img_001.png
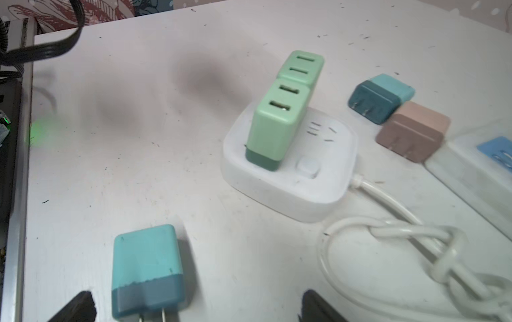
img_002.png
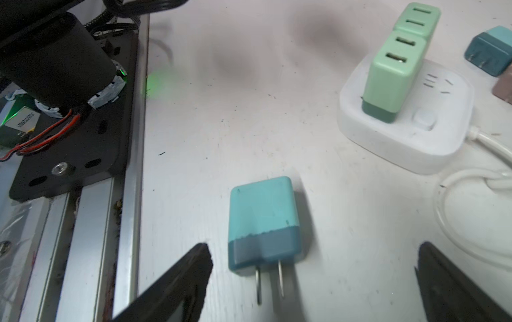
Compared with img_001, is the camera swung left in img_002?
yes
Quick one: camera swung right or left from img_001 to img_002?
left
